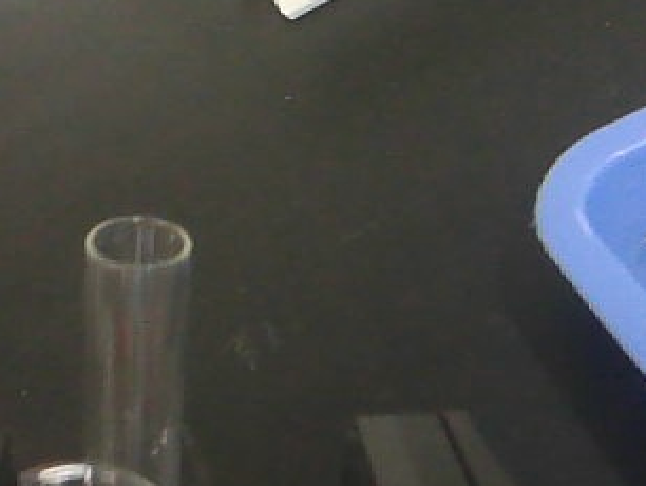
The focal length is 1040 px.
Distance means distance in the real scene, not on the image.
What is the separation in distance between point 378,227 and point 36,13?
0.308 meters

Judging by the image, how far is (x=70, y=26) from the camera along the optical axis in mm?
570

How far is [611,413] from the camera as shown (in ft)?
1.021

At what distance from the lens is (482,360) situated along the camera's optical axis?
0.336 meters

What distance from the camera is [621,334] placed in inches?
11.15

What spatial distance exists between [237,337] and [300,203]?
65mm

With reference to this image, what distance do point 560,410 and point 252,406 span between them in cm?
9.8

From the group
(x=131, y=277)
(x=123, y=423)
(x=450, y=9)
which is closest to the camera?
(x=131, y=277)

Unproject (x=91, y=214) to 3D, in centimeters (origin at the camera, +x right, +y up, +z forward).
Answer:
(-10.1, 1.2, 44.8)

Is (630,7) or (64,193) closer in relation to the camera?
(630,7)

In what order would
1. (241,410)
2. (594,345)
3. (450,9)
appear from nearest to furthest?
(594,345), (241,410), (450,9)

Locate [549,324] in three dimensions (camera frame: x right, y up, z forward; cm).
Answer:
(6.9, -2.5, 33.7)

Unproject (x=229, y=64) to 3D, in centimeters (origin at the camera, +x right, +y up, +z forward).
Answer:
(-4.4, 8.5, 49.1)

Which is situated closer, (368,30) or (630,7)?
(630,7)

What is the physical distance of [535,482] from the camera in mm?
303

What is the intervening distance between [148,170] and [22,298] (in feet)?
0.265

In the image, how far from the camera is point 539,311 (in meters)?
0.342

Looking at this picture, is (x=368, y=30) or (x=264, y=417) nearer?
(x=264, y=417)

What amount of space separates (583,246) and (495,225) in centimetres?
6.2

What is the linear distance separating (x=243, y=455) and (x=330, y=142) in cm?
14.5

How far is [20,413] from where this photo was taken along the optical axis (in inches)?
15.01

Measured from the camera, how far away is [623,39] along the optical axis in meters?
0.413

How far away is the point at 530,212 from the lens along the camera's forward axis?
0.370 m
